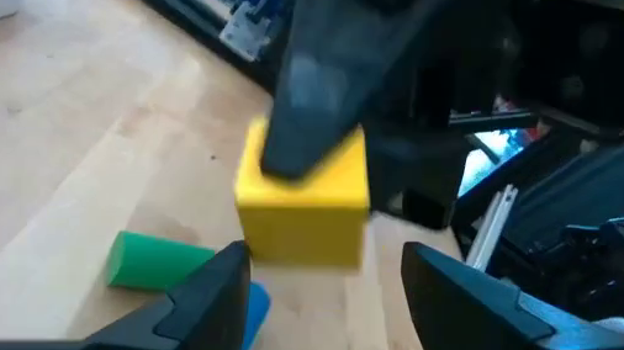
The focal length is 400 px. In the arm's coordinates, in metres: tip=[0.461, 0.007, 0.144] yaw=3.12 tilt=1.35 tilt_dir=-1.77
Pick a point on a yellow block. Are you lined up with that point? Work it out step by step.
Yellow block: at (303, 217)
Spot straight below the gripper: (323, 264)
Offset right in the image: about -0.018 m
Offset up in the image: about -0.006 m (measured parallel to the ground, though from here the point appears above the landing spot)
Image right, in the arm's axes = (cos(yaw), sin(yaw)) = (cos(3.12), sin(3.12)) = (-1.000, 0.022)
Image up, in the arm's axes = (-sin(yaw), cos(yaw)) = (-0.022, -1.000)
Move = offset right * image right + offset up * image up = -0.018 * (-1.000, 0.022) + (-0.006) * (-0.022, -1.000) = (0.018, 0.006) m
New position = tip + move = (0.461, 0.007) + (0.018, 0.006) = (0.479, 0.013) m
Length of the move = sqrt(0.018^2 + 0.006^2) = 0.019 m
Lined up (within 0.02 m)? 0.019 < 0.02, so yes
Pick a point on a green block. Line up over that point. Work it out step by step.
Green block: at (153, 263)
Spot straight below the gripper: (323, 264)
Offset right in the image: about -0.019 m
Offset up in the image: about 0.078 m
Image right, in the arm's axes = (cos(yaw), sin(yaw)) = (cos(3.12), sin(3.12)) = (-1.000, 0.022)
Image up, in the arm's axes = (-sin(yaw), cos(yaw)) = (-0.022, -1.000)
Move = offset right * image right + offset up * image up = -0.019 * (-1.000, 0.022) + 0.078 * (-0.022, -1.000) = (0.017, -0.078) m
New position = tip + move = (0.461, 0.007) + (0.017, -0.078) = (0.478, -0.071) m
Length of the move = sqrt(0.017^2 + (-0.078)^2) = 0.080 m
Lined up before moving (within 0.02 m)? 0.080 >= 0.02, so no
